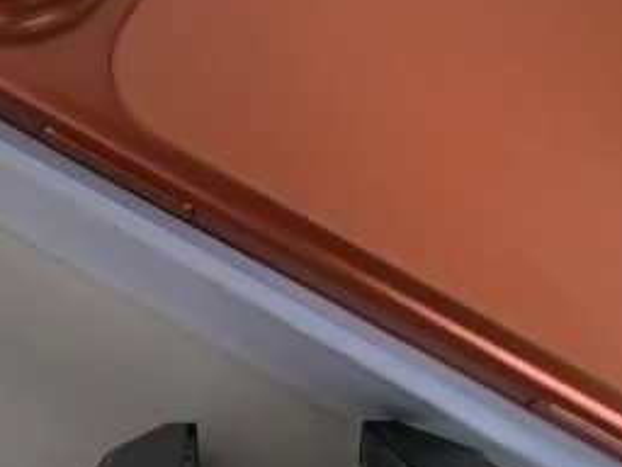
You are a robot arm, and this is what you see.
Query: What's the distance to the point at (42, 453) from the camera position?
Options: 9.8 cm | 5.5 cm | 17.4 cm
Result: 9.8 cm
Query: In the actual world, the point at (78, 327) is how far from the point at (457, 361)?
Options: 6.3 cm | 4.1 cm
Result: 4.1 cm
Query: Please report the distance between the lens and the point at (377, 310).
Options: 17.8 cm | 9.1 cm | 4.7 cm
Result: 9.1 cm
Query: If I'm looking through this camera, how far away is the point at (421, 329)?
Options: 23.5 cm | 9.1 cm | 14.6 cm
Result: 9.1 cm
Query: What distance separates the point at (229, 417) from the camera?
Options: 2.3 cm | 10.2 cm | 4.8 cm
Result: 10.2 cm
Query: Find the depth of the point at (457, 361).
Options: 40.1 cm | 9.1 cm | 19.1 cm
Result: 9.1 cm
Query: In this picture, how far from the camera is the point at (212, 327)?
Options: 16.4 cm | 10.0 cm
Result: 10.0 cm
